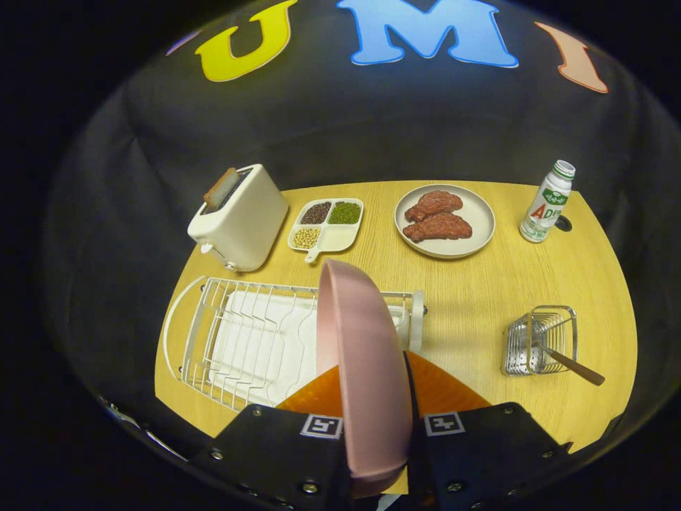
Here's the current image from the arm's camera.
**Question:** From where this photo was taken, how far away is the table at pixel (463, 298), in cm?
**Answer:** 31

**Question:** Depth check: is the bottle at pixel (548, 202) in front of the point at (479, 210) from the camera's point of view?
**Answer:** yes

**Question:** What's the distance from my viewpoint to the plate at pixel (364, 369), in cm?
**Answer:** 7

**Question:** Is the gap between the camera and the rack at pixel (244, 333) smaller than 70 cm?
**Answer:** yes

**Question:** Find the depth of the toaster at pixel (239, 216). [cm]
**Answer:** 39

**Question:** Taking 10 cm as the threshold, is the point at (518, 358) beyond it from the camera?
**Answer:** yes

